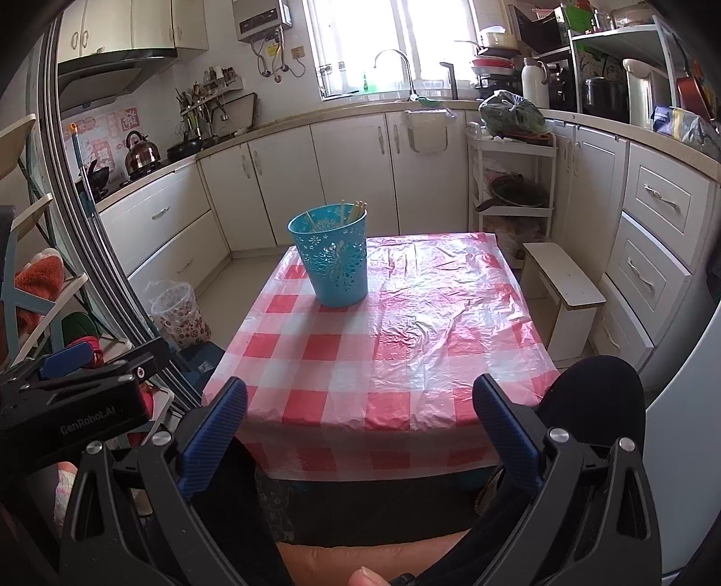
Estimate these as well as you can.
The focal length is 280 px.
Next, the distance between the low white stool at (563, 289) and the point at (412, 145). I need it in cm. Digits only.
91.1
